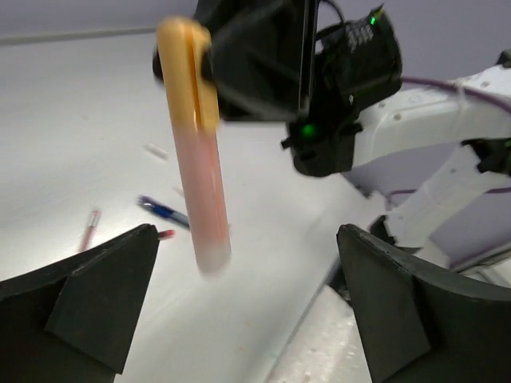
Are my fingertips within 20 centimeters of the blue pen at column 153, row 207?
No
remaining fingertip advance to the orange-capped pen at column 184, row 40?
Approximately 48 millimeters
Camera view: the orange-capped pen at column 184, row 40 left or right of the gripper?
Left
